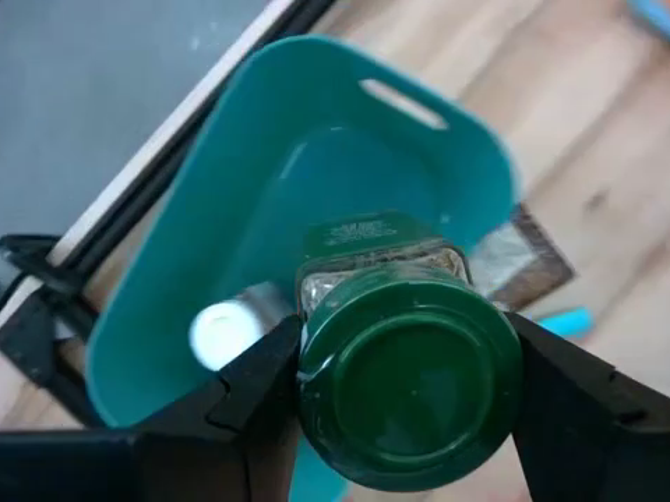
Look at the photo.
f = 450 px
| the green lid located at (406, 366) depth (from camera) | 8.5 cm |
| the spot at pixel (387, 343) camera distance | 8.4 cm |
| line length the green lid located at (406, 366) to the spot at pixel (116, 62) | 153.9 cm |
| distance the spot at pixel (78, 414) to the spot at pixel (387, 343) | 40.2 cm |
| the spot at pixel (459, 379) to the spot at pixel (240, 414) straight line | 4.2 cm |
